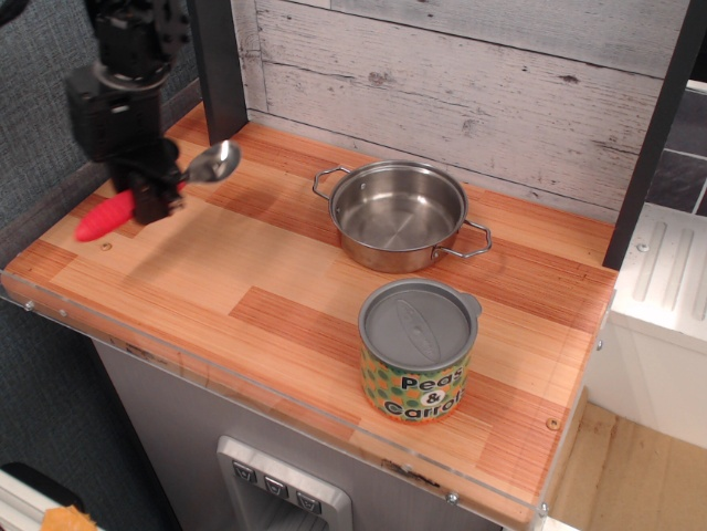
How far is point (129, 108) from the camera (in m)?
0.396
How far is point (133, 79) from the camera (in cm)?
38.7
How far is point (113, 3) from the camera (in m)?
0.375
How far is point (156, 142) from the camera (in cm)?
42.3
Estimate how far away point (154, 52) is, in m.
0.385
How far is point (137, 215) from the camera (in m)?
0.446
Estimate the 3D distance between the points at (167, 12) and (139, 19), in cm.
1.6
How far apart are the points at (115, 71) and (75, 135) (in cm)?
5.3
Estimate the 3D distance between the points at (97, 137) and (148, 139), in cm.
3.4
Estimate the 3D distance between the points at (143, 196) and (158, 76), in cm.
7.8
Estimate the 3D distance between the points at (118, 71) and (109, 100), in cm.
1.8
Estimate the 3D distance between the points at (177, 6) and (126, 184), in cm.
14.1
